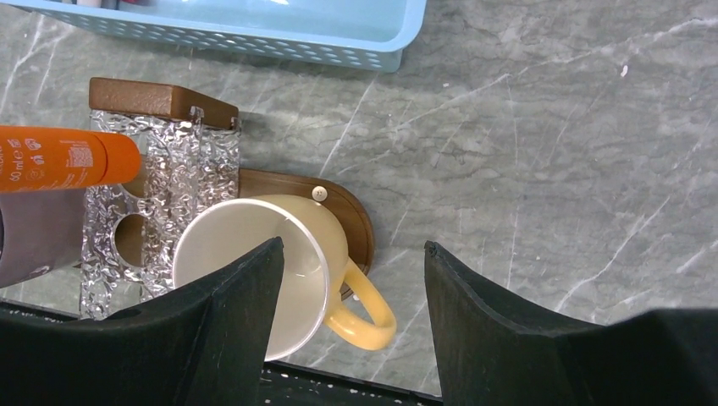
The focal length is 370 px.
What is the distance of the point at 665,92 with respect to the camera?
10.48 inches

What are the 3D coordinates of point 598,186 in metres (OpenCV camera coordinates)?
(0.177, -0.011, 0.277)

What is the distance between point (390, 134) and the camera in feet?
0.956

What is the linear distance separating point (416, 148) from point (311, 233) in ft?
0.483

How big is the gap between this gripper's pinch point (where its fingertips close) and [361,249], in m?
0.126

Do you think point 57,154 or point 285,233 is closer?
point 57,154

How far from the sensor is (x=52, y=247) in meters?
0.242

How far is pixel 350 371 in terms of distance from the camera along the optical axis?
1.023ft

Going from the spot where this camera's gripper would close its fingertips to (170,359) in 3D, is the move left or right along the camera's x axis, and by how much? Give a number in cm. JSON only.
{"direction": "left", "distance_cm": 2.9}

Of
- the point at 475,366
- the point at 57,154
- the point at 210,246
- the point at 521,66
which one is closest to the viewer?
the point at 475,366

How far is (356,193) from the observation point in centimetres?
29.8

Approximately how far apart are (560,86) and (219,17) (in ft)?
0.899

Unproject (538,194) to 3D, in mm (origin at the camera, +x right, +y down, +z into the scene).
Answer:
(134, -5, 282)

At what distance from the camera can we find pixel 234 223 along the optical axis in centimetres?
20.4

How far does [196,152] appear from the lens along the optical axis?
0.223 metres

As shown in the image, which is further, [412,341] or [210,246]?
[412,341]

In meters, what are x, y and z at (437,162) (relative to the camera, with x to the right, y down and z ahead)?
(0.056, -0.030, 0.289)

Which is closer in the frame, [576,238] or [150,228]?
[150,228]

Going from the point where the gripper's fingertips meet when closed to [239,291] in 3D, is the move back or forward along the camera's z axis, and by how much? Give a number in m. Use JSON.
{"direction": "back", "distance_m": 0.052}

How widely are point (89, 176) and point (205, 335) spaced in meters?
0.152

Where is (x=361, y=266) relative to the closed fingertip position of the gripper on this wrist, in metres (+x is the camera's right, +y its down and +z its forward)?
(0.003, 0.030, 0.126)

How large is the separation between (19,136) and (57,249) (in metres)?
0.132

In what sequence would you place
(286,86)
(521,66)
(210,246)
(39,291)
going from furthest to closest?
(39,291)
(286,86)
(521,66)
(210,246)

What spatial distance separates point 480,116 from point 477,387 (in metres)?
0.241

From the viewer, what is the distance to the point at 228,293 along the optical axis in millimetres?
91

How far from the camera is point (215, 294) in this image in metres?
0.087

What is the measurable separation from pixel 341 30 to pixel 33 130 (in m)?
0.207
